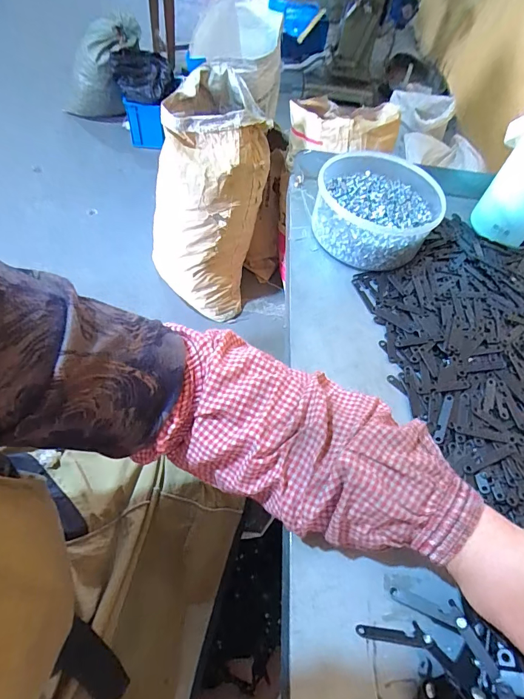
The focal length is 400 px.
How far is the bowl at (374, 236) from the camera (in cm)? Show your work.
Opposite edges: (312, 211), (446, 211)
True size ≈ 16.9 cm
Size in the image = 446 − 312 = 134 px
Distance = focal length × true size / size in the image = 400 × 16.9 / 134 = 50.4 cm
